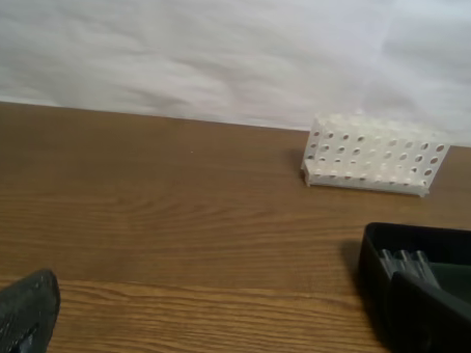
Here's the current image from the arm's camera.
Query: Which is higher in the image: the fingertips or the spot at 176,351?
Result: the fingertips
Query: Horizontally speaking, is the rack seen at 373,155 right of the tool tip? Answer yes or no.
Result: yes
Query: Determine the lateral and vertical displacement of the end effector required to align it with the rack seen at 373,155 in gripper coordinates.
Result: 0.201 metres right and 0.115 metres down
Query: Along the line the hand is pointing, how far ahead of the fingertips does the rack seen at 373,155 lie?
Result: approximately 0.355 metres
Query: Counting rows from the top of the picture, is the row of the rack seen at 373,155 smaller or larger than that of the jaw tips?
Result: smaller
